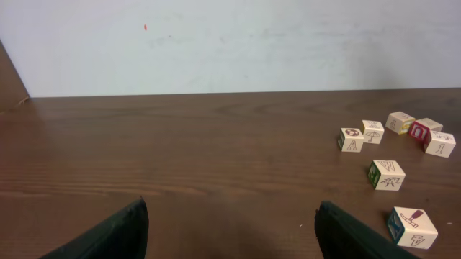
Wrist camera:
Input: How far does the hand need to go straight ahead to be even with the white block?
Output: 99 millimetres
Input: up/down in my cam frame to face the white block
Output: Down
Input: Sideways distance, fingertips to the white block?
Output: 186 millimetres to the right
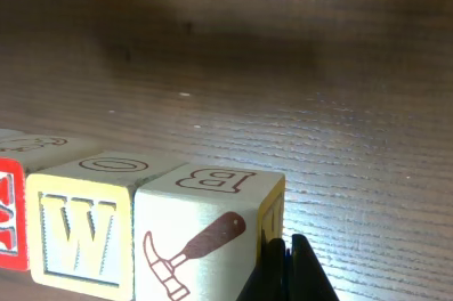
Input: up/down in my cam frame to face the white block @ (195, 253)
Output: Up
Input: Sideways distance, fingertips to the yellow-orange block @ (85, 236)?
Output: 44 millimetres to the left
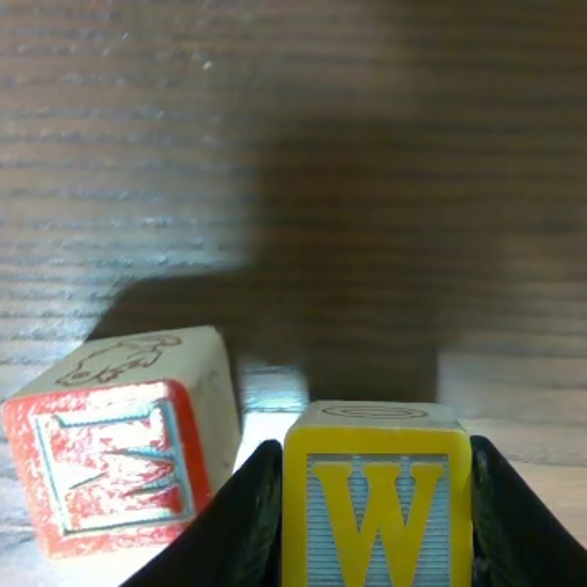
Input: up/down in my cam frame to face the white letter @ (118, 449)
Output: Up
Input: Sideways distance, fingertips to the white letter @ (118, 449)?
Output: 41 millimetres to the left
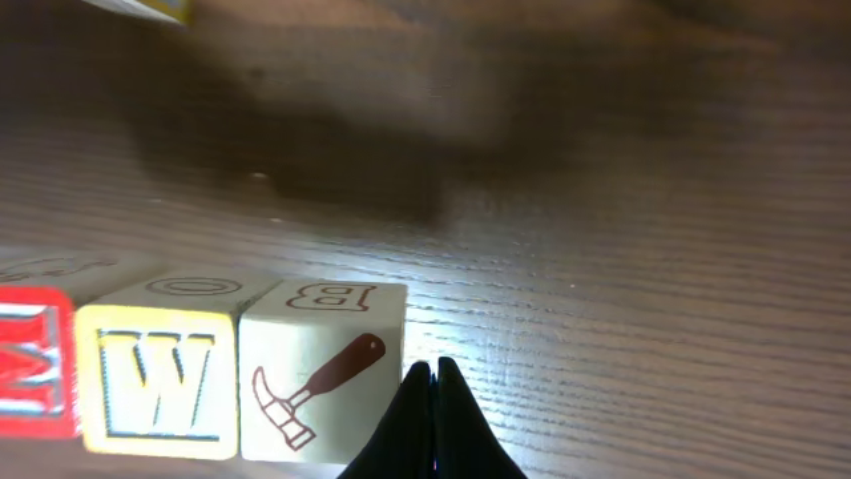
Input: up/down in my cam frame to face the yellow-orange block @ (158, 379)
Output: Up
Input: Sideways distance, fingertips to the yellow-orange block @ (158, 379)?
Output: 51 millimetres to the left
